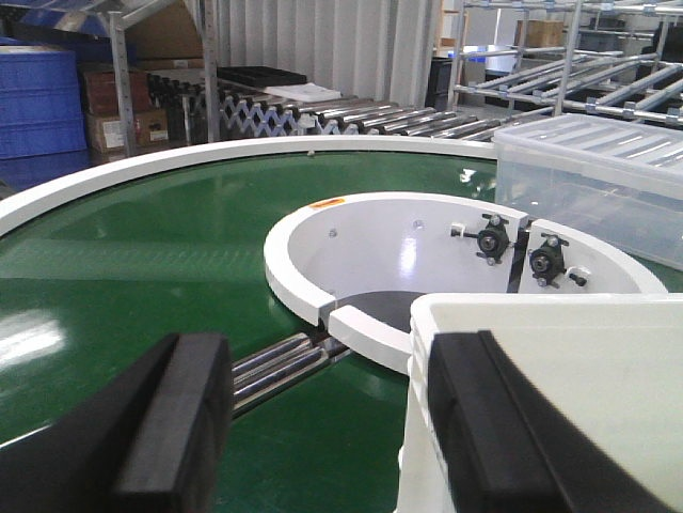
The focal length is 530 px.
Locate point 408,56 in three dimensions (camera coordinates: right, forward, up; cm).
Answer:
(40.4, 264.6, 87.9)

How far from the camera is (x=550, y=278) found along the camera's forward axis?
3.311 ft

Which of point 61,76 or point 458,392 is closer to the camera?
point 458,392

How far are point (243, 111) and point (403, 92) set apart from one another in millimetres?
824

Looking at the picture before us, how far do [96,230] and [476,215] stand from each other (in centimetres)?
76.3

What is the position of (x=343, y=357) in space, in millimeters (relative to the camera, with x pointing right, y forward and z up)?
(21, 689, -163)

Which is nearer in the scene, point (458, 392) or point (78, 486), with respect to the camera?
point (78, 486)

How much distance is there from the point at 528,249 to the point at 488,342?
100.3 cm

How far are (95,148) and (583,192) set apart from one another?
251.8 cm

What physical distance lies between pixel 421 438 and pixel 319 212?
2.296 ft

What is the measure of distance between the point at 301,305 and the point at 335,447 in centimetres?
23.6

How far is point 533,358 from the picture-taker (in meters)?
0.402

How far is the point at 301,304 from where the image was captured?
745 millimetres

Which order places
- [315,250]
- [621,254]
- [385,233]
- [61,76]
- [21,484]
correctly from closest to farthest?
[21,484], [621,254], [315,250], [385,233], [61,76]

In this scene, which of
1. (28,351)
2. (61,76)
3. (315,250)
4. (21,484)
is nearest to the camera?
(21,484)

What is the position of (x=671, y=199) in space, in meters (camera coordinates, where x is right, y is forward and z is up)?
(0.598, 0.921, 0.057)

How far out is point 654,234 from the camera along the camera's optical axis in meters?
0.962

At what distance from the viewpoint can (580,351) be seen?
40.3 cm

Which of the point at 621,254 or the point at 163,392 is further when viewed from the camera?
the point at 621,254

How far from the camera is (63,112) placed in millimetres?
2668

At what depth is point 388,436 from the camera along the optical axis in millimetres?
563

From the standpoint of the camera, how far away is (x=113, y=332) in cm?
71.8

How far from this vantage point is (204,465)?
9.7 centimetres
